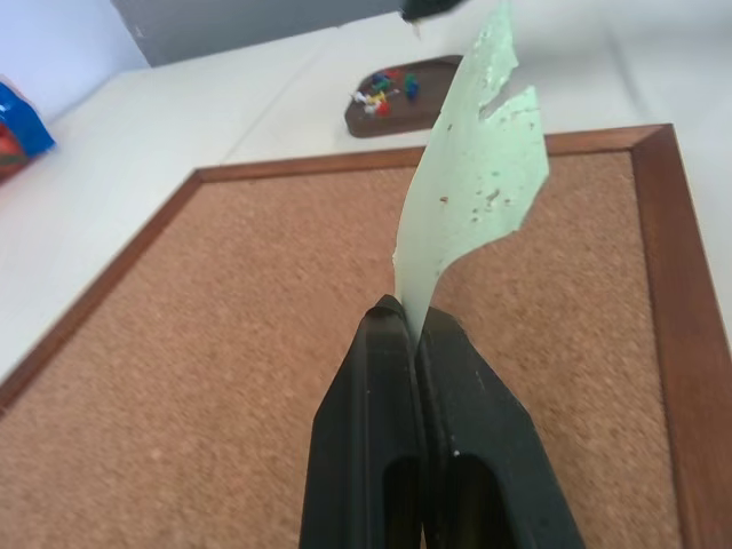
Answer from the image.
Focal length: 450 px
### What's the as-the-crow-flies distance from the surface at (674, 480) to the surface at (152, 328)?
0.206 m

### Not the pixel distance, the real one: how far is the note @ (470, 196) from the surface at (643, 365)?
0.090 m

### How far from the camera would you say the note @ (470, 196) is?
0.083 m

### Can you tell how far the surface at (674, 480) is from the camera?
0.111 m

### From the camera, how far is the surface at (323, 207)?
0.243 m

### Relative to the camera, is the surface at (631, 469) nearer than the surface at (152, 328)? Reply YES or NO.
YES

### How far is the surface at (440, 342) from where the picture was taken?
0.075 m

